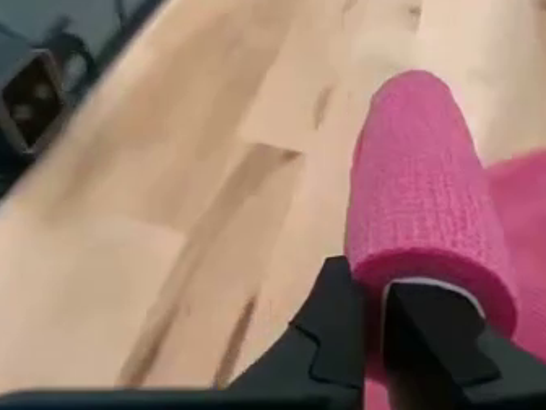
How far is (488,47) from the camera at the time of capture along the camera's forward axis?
37.4 centimetres

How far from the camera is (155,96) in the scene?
0.332 metres

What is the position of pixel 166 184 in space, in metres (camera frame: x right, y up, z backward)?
(-0.056, 0.011, -0.287)

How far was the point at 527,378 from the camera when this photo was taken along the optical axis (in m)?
0.059

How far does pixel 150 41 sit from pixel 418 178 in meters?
0.303

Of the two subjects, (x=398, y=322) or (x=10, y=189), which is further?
(x=10, y=189)

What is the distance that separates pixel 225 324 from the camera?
236mm

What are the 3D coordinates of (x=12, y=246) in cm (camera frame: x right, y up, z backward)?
(-12.3, -2.0, -26.2)

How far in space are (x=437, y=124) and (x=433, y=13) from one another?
313 millimetres

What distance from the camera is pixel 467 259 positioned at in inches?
3.42

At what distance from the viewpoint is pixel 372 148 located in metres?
0.127

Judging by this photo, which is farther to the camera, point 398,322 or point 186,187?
point 186,187

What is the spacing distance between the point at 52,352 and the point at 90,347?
1.5 centimetres

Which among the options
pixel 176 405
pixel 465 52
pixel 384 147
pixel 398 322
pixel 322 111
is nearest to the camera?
pixel 176 405

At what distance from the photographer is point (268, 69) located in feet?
1.151

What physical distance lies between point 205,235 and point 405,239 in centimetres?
18.5

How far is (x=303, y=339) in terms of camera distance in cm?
7.1
